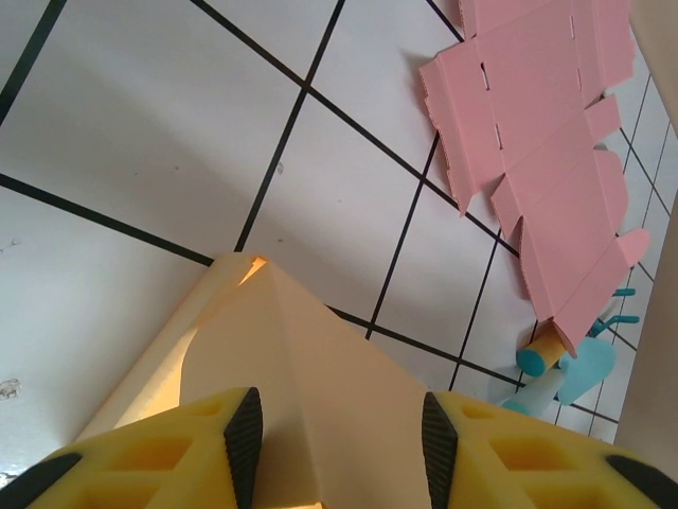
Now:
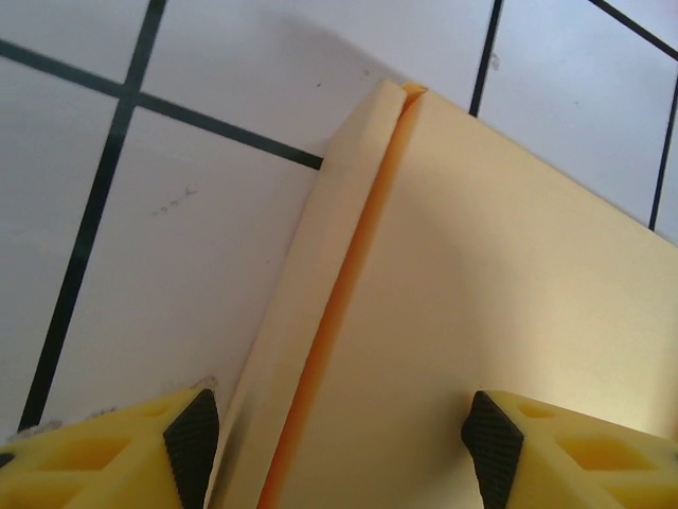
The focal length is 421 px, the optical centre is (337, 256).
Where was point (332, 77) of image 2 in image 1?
[147, 169]
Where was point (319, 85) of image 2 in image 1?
[136, 173]
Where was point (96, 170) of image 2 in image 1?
out of view
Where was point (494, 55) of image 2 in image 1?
[279, 163]
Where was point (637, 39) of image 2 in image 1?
[391, 162]
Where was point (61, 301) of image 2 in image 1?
out of view
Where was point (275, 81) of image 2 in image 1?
[100, 167]
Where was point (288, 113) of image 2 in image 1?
[108, 192]
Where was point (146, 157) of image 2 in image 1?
out of view
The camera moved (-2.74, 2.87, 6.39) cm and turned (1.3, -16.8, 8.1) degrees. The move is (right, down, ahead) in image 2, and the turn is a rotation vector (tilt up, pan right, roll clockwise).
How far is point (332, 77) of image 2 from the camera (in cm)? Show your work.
Same point in image 1: (147, 169)
Lens distortion: small
Without the rotation = (147, 169) rotated by (-1.3, 16.8, -8.1) degrees = (273, 203)
Parallax in y = 203 - 77 = 126 px
Pixels from centre = 203 - 256 = -53 px
Depth = (focal length × move down - pixels from centre × move ahead) / parallax = (421 × 2.87 - (-53) × 6.39) / 126 = (1208.27 - (-338.67)) / 126 = 1546.94 / 126 = 12.3 cm
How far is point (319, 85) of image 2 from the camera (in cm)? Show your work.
Same point in image 1: (136, 173)
Lens distortion: small
Without the rotation = (136, 173) rotated by (-1.3, 16.8, -8.1) degrees = (265, 208)
Parallax in y = 208 - 85 = 123 px
Pixels from centre = 208 - 256 = -48 px
Depth = (focal length × move down - pixels from centre × move ahead) / parallax = (421 × 2.87 - (-48) × 6.39) / 123 = (1208.27 - (-306.72)) / 123 = 1514.99 / 123 = 12.3 cm
